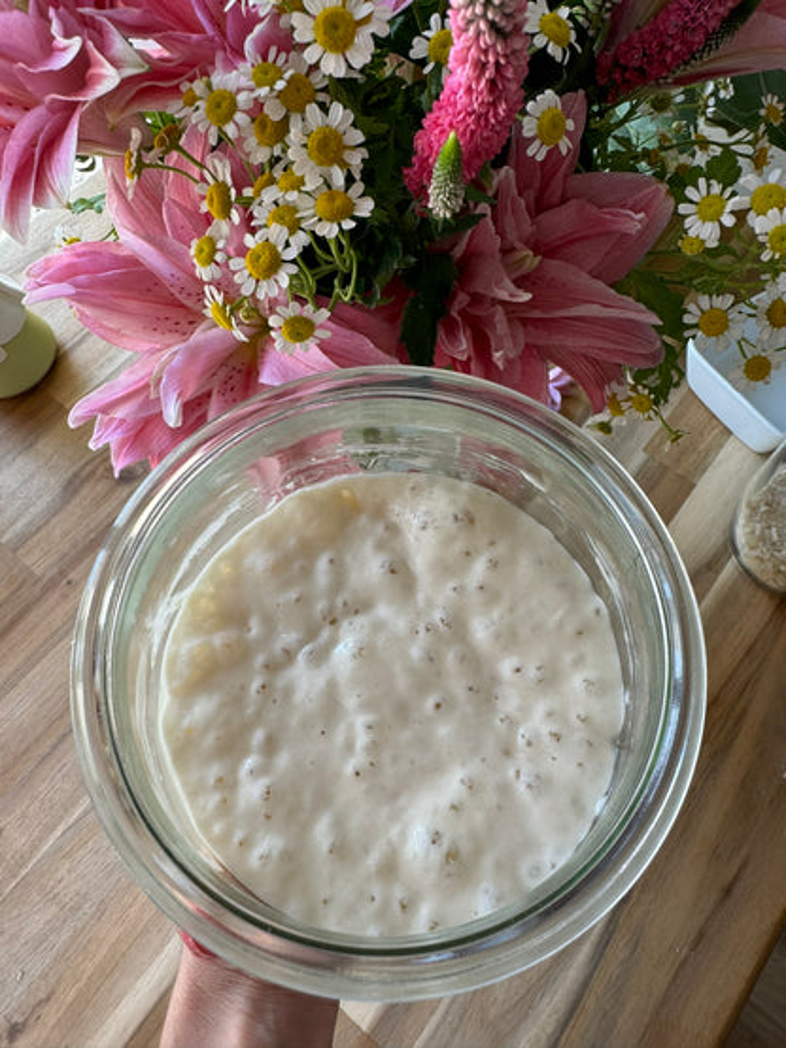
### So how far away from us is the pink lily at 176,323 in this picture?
46.4 centimetres

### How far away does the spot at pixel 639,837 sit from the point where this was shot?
42.9 centimetres

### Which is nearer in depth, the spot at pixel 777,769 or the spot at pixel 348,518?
The spot at pixel 348,518

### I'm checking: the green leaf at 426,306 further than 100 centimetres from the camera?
No

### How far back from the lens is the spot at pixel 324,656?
46.3 centimetres

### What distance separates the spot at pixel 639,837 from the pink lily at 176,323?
21.2 centimetres

